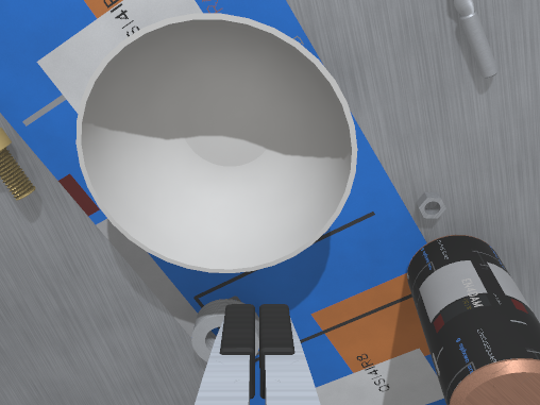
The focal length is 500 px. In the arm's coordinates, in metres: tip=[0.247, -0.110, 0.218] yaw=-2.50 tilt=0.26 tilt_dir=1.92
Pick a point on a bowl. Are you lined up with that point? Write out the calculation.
Bowl: pixel (216, 142)
Spot straight below the gripper: (283, 72)
Offset right in the image: about -0.044 m
Offset up in the image: about -0.052 m
Image right, in the arm's axes = (cos(yaw), sin(yaw)) = (cos(-2.50), sin(-2.50)) = (-0.801, -0.598)
Image up, in the arm's axes = (-sin(yaw), cos(yaw)) = (0.598, -0.801)
Move = offset right * image right + offset up * image up = -0.044 * (-0.801, -0.598) + (-0.052) * (0.598, -0.801) = (0.004, 0.068) m
Goal = tip + move = (0.247, -0.110) + (0.004, 0.068) = (0.251, -0.042) m
Length of the move = sqrt(0.004^2 + 0.068^2) = 0.068 m
Lined up (within 0.02 m)? 0.068 >= 0.02, so no
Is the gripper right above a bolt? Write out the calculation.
Bolt: pixel (1, 161)
Spot straight below the gripper: (283, 72)
Offset right in the image: about -0.191 m
Offset up in the image: about -0.063 m
Image right, in the arm's axes = (cos(yaw), sin(yaw)) = (cos(-2.50), sin(-2.50)) = (-0.801, -0.598)
Image up, in the arm's axes = (-sin(yaw), cos(yaw)) = (0.598, -0.801)
Move = offset right * image right + offset up * image up = -0.191 * (-0.801, -0.598) + (-0.063) * (0.598, -0.801) = (0.115, 0.165) m
Goal = tip + move = (0.247, -0.110) + (0.115, 0.165) = (0.362, 0.055) m
Length of the move = sqrt(0.115^2 + 0.165^2) = 0.201 m
Lined up (within 0.02 m)? 0.201 >= 0.02, so no
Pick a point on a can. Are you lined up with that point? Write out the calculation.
Can: pixel (485, 333)
Spot straight below the gripper: (283, 72)
Offset right in the image: about 0.113 m
Offset up in the image: about -0.121 m
Image right, in the arm's axes = (cos(yaw), sin(yaw)) = (cos(-2.50), sin(-2.50)) = (-0.801, -0.598)
Image up, in the arm's axes = (-sin(yaw), cos(yaw)) = (0.598, -0.801)
Move = offset right * image right + offset up * image up = 0.113 * (-0.801, -0.598) + (-0.121) * (0.598, -0.801) = (-0.163, 0.029) m
Goal = tip + move = (0.247, -0.110) + (-0.163, 0.029) = (0.084, -0.081) m
Length of the move = sqrt((-0.163)^2 + 0.029^2) = 0.166 m
Lined up (within 0.02 m)? 0.166 >= 0.02, so no
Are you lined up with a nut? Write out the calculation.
Nut: pixel (434, 211)
Spot straight below the gripper: (283, 72)
Offset right in the image: about 0.107 m
Offset up in the image: about -0.100 m
Image right, in the arm's axes = (cos(yaw), sin(yaw)) = (cos(-2.50), sin(-2.50)) = (-0.801, -0.598)
Image up, in the arm's axes = (-sin(yaw), cos(yaw)) = (0.598, -0.801)
Move = offset right * image right + offset up * image up = 0.107 * (-0.801, -0.598) + (-0.100) * (0.598, -0.801) = (-0.146, 0.016) m
Goal = tip + move = (0.247, -0.110) + (-0.146, 0.016) = (0.101, -0.094) m
Length of the move = sqrt((-0.146)^2 + 0.016^2) = 0.147 m
Lined up (within 0.02 m)? 0.147 >= 0.02, so no
